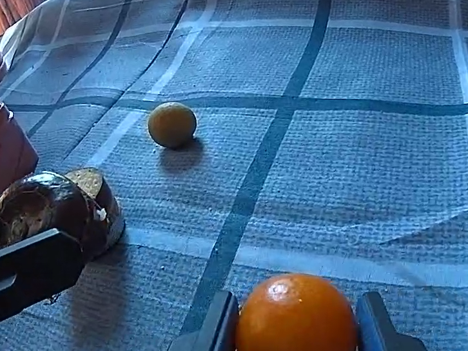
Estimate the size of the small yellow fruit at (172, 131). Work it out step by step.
Actual size ≈ 2.5 cm
Edge pixels: (172, 102), (172, 148)
Apparent size = 148 - 102 = 46 px
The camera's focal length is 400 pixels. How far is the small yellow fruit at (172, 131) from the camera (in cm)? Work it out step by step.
Depth = focal length · actual size / apparent size = 400 · 2.5 / 46 = 21.7 cm
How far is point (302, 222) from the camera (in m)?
0.166
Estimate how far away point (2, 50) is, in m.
0.437
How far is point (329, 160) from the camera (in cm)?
18.9
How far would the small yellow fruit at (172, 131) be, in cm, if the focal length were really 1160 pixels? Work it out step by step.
Depth = focal length · actual size / apparent size = 1160 · 2.5 / 46 = 63.0 cm
